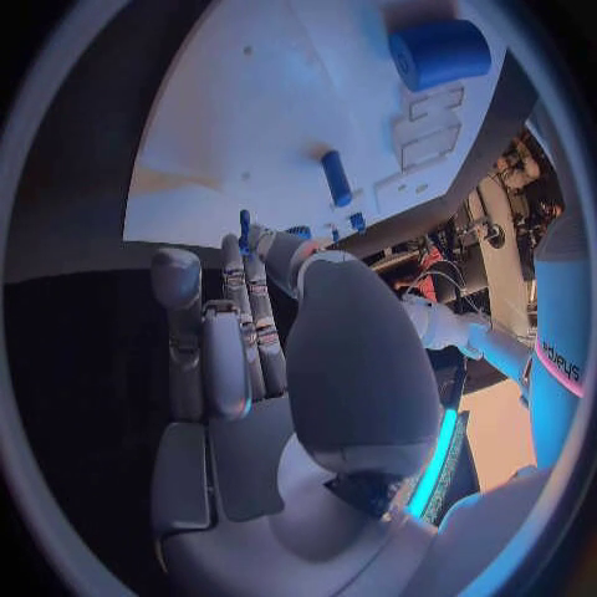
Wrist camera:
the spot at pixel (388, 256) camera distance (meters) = 1.486
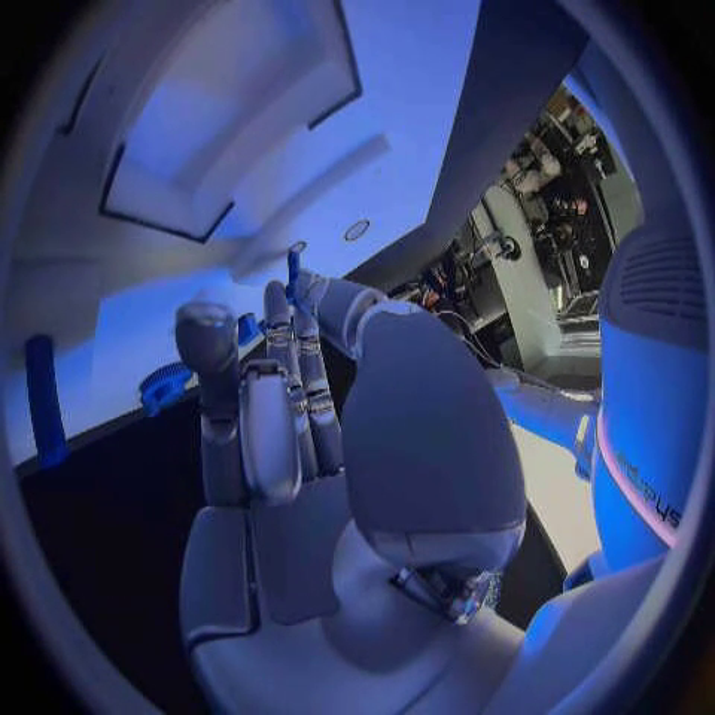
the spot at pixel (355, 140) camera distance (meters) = 0.074
